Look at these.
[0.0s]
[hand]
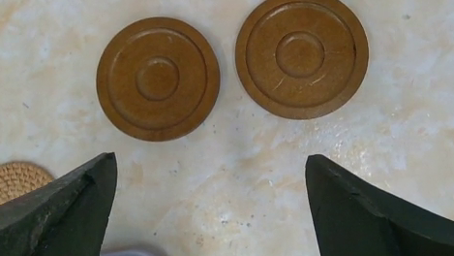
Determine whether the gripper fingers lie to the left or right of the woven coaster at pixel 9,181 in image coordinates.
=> right
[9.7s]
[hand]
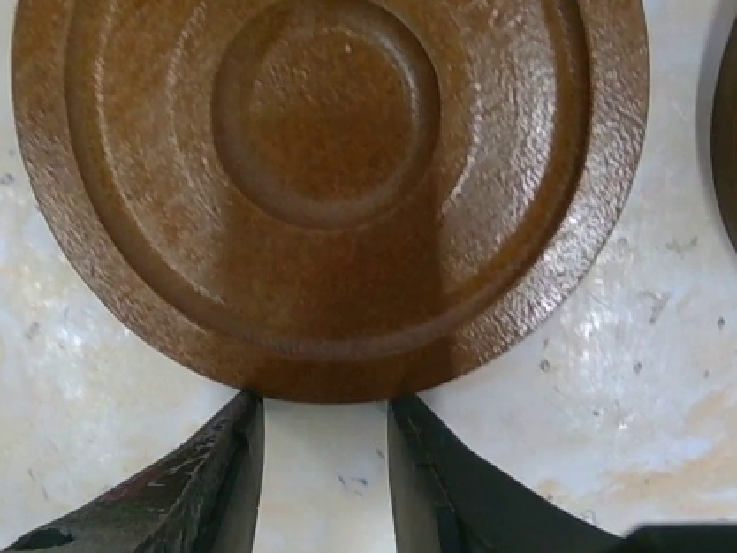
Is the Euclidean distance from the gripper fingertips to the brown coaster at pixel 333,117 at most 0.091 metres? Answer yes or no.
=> yes
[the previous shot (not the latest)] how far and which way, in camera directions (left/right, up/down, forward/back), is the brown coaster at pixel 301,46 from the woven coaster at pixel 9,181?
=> right by 0.261 metres, up by 0.119 metres, back by 0.025 metres
